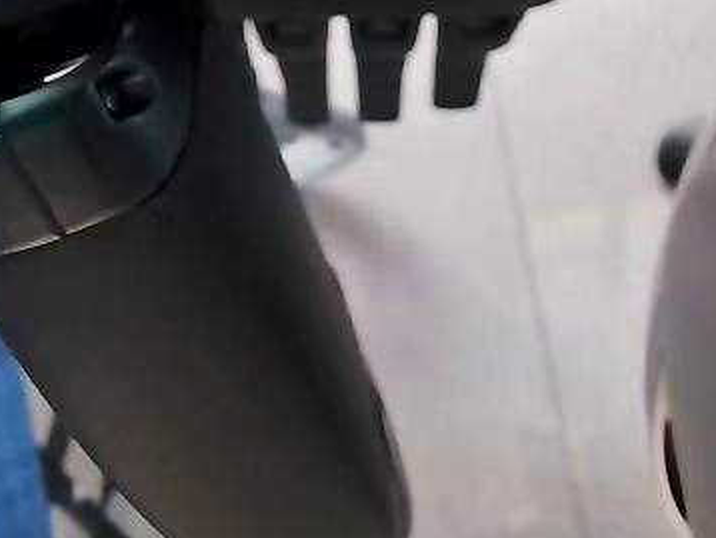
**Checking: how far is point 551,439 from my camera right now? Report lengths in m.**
About 0.801m.

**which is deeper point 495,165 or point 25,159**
Point 495,165.

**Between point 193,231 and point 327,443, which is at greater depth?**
Point 327,443.

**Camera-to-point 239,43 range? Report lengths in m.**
About 0.073m.

